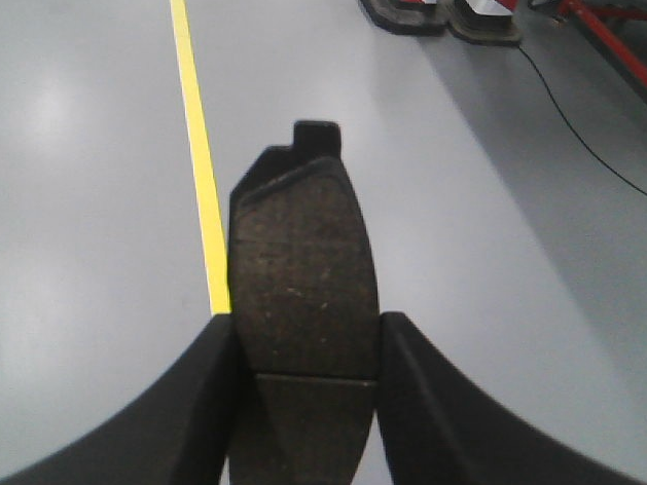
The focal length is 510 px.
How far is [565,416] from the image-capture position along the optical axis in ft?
4.220

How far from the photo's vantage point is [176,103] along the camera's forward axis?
5.363ft

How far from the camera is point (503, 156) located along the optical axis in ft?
6.176

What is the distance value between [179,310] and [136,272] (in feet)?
0.493

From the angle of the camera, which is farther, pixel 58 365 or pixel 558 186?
pixel 558 186

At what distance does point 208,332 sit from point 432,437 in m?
0.055

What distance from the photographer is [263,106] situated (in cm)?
173.6

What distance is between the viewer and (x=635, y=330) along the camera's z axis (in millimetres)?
1513

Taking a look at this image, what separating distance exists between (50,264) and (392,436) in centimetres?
127.2

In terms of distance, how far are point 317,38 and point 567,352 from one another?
4.909 ft

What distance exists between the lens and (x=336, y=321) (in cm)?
11.9

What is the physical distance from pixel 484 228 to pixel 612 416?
23.94 inches

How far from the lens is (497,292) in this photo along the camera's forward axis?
147.7 centimetres

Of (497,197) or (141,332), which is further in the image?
(497,197)

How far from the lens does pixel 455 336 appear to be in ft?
4.427

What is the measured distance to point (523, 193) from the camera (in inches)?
69.91

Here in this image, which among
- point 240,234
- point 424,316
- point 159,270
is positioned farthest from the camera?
point 424,316

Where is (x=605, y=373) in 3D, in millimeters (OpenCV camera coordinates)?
(745, 346, 1393)

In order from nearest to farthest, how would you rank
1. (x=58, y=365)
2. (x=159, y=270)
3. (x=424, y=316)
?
1. (x=58, y=365)
2. (x=159, y=270)
3. (x=424, y=316)

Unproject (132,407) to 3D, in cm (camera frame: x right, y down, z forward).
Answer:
(-3.3, 2.8, 8.8)

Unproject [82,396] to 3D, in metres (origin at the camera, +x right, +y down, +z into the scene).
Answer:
(-0.490, 0.312, 1.042)

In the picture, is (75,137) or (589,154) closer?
(75,137)

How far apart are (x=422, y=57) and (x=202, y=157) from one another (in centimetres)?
117.8
